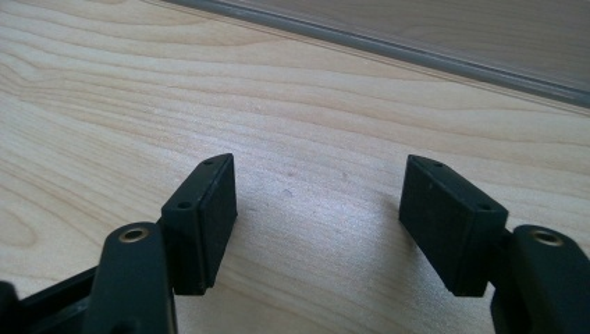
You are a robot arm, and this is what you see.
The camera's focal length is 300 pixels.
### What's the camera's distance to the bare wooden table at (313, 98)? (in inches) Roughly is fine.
About 5 inches.

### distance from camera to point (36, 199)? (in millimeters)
About 112 millimeters.

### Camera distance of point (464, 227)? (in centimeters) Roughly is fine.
About 7 centimeters.

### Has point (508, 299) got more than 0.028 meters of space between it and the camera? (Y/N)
Y.

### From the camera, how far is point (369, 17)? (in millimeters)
About 162 millimeters.

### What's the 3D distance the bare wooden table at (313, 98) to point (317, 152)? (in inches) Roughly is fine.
About 1 inch.

